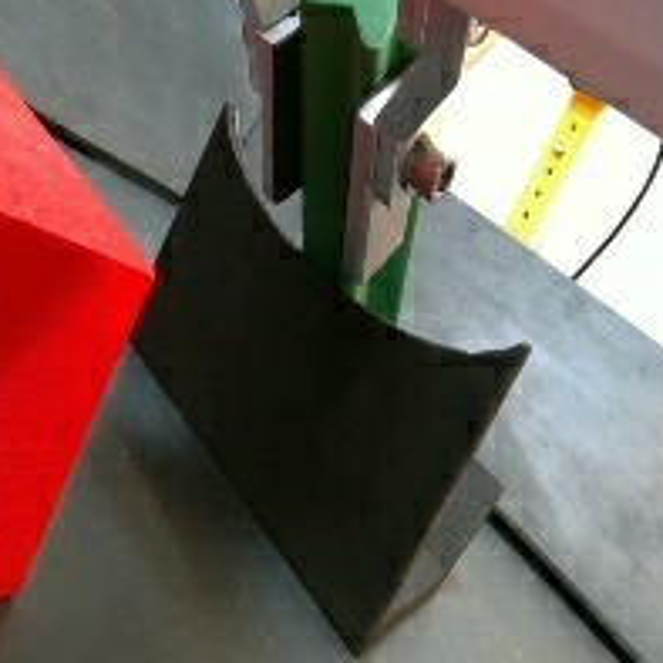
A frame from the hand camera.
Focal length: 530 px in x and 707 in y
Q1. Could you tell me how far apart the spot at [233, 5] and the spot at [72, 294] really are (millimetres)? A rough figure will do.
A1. Just about 551 millimeters.

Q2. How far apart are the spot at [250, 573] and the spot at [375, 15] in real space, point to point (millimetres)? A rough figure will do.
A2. That's roughly 109 millimeters.

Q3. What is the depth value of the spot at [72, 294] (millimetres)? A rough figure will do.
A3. Somewhere near 68 millimeters.

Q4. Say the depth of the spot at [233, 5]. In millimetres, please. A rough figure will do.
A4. Depth: 550 millimeters.

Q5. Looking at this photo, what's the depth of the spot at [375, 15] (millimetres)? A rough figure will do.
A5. Its depth is about 125 millimeters.

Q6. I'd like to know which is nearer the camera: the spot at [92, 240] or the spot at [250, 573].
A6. The spot at [92, 240] is the nearer one.

